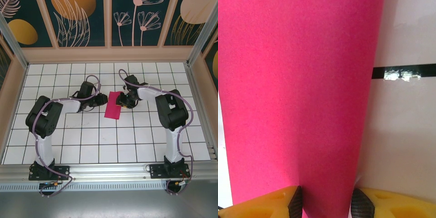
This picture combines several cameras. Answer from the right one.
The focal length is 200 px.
the sheet at (298, 95) height off gripper centerline, wrist view ... 45 mm up.
forward reach from the fingertips to the sheet at (298, 95) ... 11 mm.
the sheet at (298, 95) left/right from fingers ... 14 mm left.
